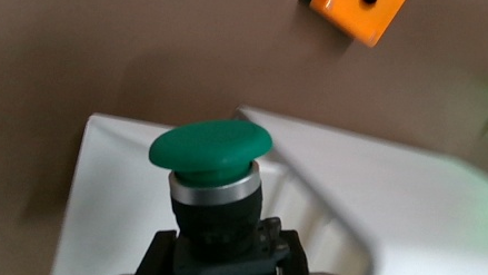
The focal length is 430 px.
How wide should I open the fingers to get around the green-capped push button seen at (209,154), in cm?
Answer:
~3.8 centimeters
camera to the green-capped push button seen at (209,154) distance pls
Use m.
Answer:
~0.126 meters
